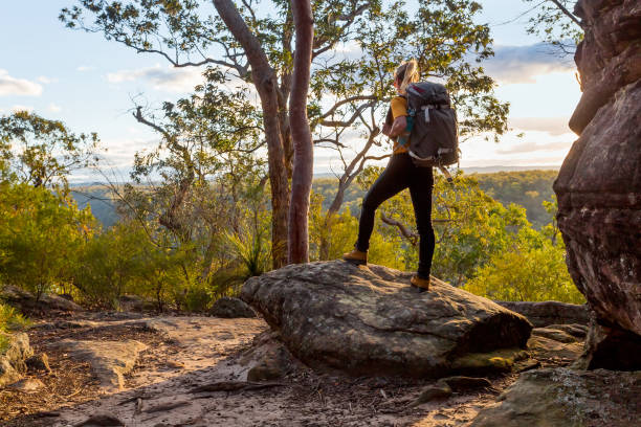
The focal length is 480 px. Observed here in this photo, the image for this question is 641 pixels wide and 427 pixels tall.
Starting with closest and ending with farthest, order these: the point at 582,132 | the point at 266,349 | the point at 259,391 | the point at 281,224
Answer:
1. the point at 582,132
2. the point at 259,391
3. the point at 266,349
4. the point at 281,224

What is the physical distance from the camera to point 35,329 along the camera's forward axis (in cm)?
622

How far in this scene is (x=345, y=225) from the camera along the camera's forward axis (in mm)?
12703

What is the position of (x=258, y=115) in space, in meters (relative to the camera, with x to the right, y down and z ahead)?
(-1.81, -2.84, 13.96)

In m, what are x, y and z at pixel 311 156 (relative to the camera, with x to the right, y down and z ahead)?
(-0.14, -0.91, 7.69)

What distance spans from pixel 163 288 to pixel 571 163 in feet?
24.6

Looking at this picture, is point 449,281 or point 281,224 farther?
point 449,281

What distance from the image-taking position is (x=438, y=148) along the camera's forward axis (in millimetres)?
3656

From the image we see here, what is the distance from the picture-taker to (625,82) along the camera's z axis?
2.52m

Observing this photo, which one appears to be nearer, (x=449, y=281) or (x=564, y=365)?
(x=564, y=365)

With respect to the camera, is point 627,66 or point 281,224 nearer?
point 627,66

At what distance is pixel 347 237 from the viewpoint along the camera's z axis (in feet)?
40.5

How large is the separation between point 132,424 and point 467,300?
287 cm

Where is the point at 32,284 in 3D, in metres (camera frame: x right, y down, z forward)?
(-4.41, 1.09, 7.39)

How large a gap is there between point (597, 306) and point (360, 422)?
5.04ft

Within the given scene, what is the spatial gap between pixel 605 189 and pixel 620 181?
0.11 meters

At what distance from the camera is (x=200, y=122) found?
610 inches

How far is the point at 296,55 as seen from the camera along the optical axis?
24.6ft

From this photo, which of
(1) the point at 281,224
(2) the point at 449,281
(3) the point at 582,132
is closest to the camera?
(3) the point at 582,132

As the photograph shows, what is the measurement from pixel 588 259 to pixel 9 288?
815 cm

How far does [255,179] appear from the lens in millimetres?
16578

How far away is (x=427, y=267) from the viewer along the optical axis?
4.35 meters

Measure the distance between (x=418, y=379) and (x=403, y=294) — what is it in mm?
891
